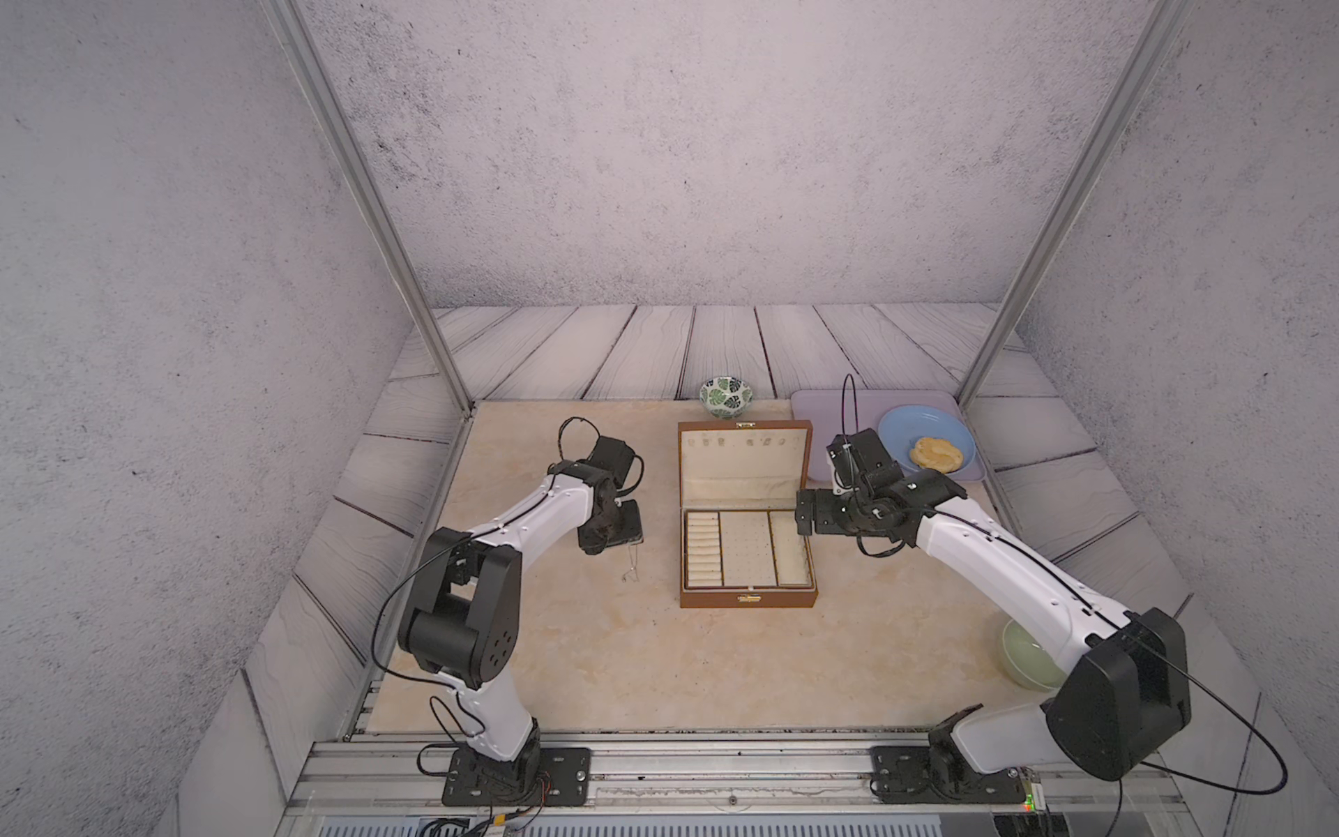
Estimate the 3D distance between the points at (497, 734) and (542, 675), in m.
0.25
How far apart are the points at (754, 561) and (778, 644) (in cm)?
13.9
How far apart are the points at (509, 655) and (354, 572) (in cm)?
50.4
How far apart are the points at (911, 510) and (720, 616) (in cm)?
44.6
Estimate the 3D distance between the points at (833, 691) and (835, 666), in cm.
4.0
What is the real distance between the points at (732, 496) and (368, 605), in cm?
66.2
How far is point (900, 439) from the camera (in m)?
1.14
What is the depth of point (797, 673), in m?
0.84
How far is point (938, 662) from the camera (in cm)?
85.3
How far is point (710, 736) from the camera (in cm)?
80.2
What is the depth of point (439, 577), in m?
0.49
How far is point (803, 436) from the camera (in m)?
0.92
